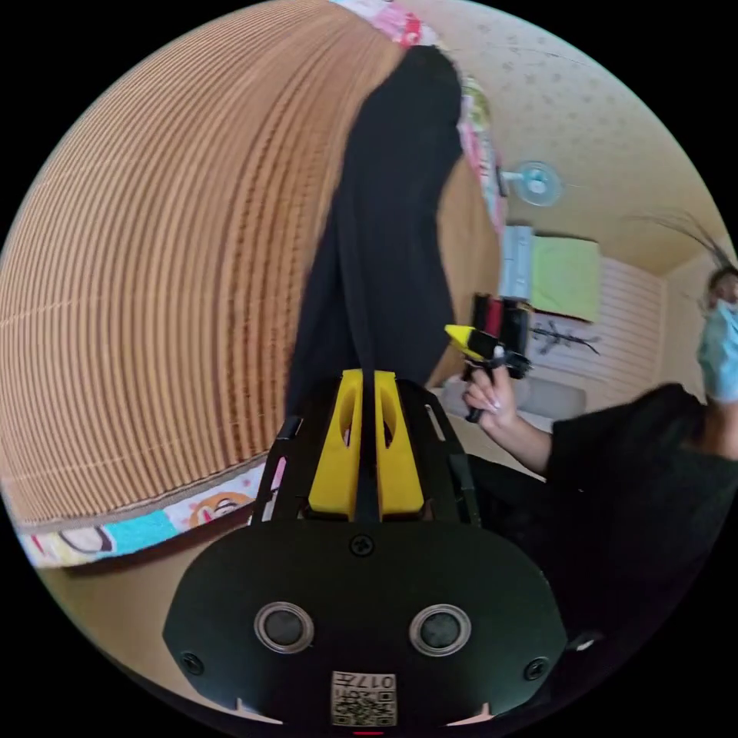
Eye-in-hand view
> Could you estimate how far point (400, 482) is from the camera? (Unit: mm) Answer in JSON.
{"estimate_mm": 68}
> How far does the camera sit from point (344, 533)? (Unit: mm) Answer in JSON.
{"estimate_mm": 48}
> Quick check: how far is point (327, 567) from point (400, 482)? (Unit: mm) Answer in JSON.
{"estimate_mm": 36}
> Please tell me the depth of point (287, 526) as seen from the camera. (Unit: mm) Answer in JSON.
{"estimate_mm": 48}
